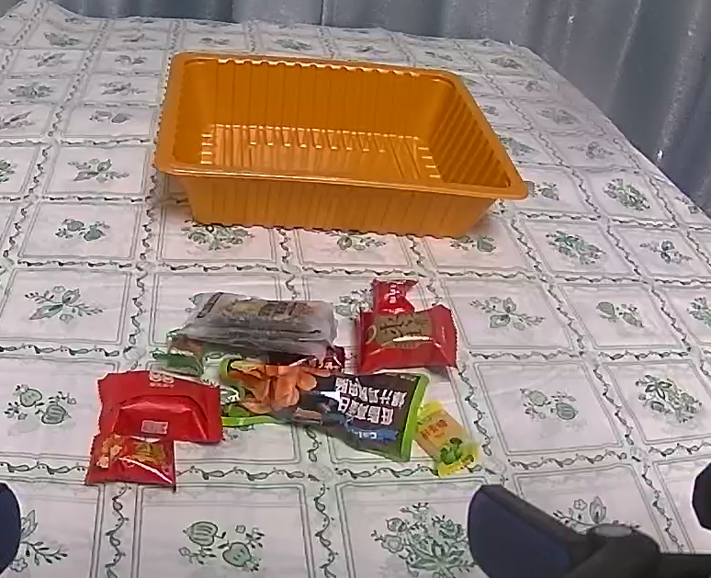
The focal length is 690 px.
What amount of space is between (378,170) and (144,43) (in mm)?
392

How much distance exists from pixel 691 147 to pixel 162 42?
3.510 ft

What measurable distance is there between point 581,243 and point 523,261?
0.076m

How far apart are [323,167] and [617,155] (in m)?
0.354

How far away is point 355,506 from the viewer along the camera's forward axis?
33.8 centimetres

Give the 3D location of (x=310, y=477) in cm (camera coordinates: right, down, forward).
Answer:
(-2.2, 9.8, 34.9)

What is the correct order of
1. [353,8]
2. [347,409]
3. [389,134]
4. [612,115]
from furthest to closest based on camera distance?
[612,115] > [353,8] > [389,134] > [347,409]

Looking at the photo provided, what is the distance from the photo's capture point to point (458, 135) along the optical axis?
60.7 cm

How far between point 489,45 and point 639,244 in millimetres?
510

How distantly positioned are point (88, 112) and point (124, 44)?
8.80 inches

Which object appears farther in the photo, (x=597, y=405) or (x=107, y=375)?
(x=597, y=405)

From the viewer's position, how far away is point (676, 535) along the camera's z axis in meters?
0.351

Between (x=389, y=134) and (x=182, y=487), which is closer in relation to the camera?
(x=182, y=487)

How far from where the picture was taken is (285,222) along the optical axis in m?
0.516

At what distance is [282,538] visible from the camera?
31.6 cm

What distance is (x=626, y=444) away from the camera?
0.401 metres

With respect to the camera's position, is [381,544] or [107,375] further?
[107,375]

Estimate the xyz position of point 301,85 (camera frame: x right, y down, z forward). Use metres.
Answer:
(-0.047, -0.191, 0.623)

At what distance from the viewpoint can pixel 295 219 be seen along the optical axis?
1.685ft

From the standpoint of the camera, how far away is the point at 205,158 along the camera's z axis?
58.2 cm

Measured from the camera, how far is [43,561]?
27.8 cm

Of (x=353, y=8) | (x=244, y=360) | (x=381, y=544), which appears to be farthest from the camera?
(x=353, y=8)

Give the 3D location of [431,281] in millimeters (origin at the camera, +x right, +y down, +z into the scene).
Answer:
(56, -6, 501)
